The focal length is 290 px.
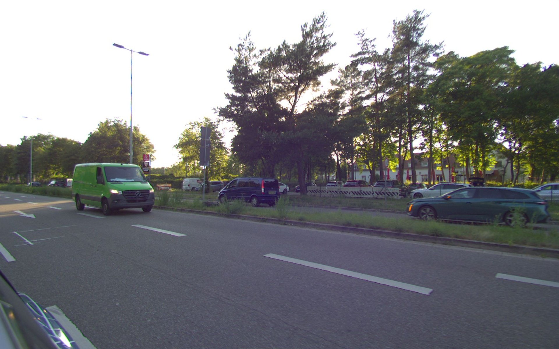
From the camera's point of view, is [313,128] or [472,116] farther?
[472,116]

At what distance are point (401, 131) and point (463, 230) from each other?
29.8 meters

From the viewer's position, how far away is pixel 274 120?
21921 millimetres

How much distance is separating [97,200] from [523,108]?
36887 millimetres

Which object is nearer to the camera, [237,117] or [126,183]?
[126,183]

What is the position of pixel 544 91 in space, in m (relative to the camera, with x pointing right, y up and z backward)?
(25.21, 7.45, -27.18)

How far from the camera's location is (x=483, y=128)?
27.7 metres

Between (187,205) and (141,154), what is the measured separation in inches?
1798

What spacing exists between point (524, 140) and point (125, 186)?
124ft

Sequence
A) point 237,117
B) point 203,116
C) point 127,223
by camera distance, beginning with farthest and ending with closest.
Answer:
point 203,116
point 237,117
point 127,223

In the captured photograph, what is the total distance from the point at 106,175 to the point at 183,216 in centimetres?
569

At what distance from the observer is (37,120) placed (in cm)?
4119

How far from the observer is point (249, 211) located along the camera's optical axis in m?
11.7

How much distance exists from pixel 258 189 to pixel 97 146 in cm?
5450

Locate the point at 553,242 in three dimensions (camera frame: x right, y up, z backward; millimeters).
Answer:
(5418, -1297, -5659)

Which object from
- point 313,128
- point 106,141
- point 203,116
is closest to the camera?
point 313,128

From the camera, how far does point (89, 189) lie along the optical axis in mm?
13734

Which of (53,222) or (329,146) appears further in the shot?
(329,146)

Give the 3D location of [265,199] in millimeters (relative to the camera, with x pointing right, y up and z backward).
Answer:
(-587, -1549, -18008)

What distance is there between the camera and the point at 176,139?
6043 centimetres

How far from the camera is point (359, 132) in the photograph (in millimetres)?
22314

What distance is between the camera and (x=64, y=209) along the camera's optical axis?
54.0ft

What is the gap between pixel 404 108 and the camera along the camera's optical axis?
32544mm
